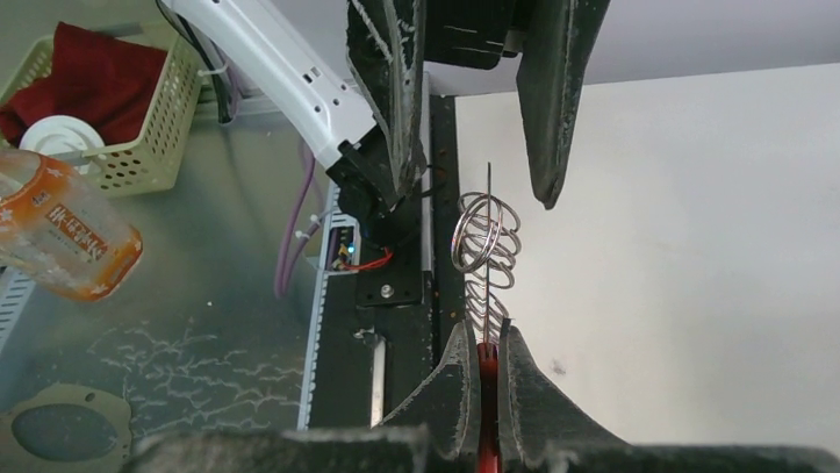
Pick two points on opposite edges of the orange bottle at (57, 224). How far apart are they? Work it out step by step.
Actual size ~ 11.7 cm
Opposite edges: (31, 280), (82, 175)
Size in the image = sqrt((82 - 31)**2 + (280 - 175)**2) = 117 px
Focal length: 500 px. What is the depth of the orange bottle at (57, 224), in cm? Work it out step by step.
Depth = focal length * actual size / size in the image = 500 * 11.7 / 117 = 50.0 cm
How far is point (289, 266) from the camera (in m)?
0.57
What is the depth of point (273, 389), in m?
0.49
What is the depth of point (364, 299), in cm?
53.4
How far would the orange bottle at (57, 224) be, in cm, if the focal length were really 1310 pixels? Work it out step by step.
Depth = focal length * actual size / size in the image = 1310 * 11.7 / 117 = 131.0 cm
